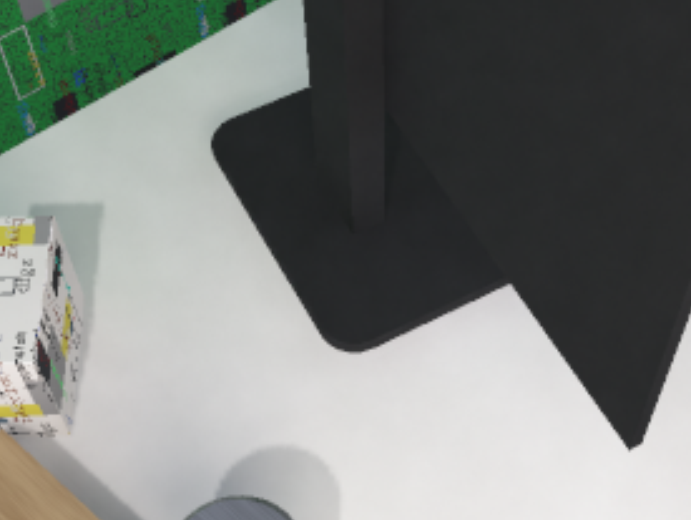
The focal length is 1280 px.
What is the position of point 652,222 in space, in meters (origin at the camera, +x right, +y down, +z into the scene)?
(0.130, -0.016, 0.536)

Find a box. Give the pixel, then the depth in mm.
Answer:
(18, 327), 755 mm

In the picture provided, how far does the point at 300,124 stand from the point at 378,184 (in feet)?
0.38

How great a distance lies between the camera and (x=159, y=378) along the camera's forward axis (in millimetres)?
841

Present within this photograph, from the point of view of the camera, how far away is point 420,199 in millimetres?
903

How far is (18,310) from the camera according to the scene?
0.76 m

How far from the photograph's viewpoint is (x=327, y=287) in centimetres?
86.5

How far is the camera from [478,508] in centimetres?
78.3

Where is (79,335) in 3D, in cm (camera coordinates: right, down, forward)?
(-17.5, 5.0, 85.6)

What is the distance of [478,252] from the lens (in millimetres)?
877

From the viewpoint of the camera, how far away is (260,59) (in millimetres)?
995

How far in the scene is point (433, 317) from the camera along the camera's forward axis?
854 millimetres
